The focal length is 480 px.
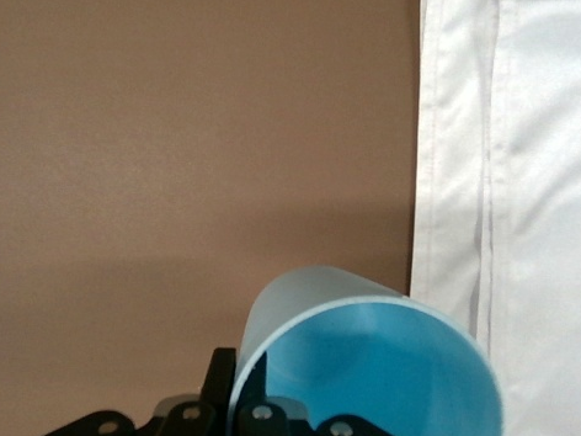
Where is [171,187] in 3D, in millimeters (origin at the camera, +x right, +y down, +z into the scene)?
(-75, -19, 299)

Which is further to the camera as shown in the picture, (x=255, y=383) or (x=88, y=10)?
(x=88, y=10)

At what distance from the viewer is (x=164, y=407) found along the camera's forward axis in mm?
126

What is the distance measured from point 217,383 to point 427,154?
0.220m

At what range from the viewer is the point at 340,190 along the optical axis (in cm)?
30.5

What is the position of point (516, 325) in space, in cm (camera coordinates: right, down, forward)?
(14.5, 6.9, 31.3)

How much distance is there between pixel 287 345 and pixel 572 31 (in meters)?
0.267

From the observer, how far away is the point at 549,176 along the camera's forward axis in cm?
31.0

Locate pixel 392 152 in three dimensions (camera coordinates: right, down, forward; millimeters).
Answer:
(64, -42, 307)

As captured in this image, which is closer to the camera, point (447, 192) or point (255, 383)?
point (255, 383)

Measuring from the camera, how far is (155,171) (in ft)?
0.978

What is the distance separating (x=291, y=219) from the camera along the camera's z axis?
0.304 m

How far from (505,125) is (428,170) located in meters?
0.056

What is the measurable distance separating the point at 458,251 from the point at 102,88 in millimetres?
249

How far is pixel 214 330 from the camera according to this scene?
30.4 cm

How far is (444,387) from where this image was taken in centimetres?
17.2

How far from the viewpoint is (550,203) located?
1.021 feet

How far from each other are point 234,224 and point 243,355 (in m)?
0.164

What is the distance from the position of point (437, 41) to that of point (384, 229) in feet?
0.406

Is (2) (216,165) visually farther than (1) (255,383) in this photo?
Yes

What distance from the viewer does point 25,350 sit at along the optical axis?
0.972 ft
